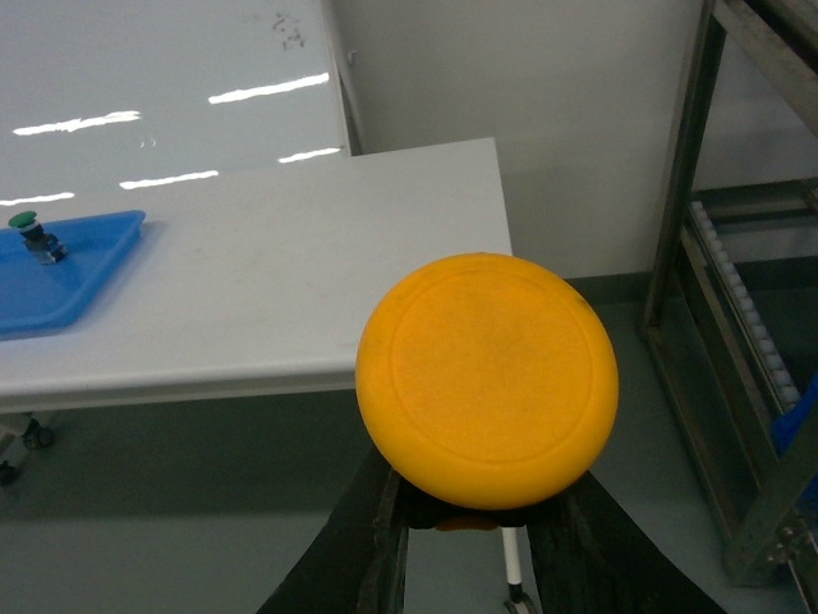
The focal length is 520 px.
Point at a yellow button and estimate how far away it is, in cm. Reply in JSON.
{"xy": [487, 383], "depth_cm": 7.0}
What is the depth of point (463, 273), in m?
0.078
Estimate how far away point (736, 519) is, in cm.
96.4
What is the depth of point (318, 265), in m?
0.666
